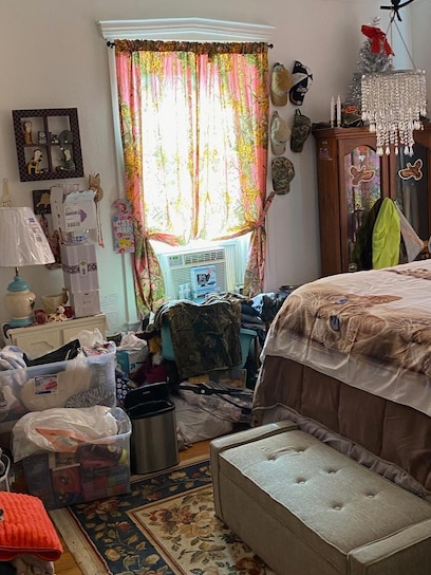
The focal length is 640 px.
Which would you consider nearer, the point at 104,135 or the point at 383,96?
the point at 383,96

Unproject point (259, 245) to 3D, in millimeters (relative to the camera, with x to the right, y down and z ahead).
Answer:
(317, -303, 4635)

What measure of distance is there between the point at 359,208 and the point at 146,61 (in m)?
1.84

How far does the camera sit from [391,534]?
2.04m

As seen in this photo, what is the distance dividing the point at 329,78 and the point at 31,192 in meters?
2.37

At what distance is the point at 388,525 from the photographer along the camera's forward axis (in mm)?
2079

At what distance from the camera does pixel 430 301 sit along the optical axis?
2.91 meters

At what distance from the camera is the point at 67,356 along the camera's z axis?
10.9ft

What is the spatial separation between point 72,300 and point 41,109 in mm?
1161

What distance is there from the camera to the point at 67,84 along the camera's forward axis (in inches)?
154

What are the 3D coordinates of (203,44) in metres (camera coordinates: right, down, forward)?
(-0.08, -1.62, 4.25)

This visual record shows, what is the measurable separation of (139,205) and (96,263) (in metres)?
0.52

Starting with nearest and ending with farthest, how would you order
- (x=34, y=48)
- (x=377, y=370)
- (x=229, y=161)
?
(x=377, y=370) → (x=34, y=48) → (x=229, y=161)

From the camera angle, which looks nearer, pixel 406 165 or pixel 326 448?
pixel 326 448

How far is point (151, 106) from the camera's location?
4.15 metres

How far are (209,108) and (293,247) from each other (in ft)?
3.98

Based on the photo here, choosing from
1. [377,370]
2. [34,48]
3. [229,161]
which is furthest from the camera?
[229,161]

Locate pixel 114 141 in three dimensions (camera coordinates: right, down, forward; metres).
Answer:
(-0.64, -0.94, 4.09)

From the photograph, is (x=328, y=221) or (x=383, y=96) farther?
(x=328, y=221)

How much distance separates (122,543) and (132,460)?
602mm

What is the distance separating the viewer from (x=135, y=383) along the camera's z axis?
377 cm

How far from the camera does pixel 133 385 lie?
12.2 ft

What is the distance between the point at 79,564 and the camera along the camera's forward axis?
258cm
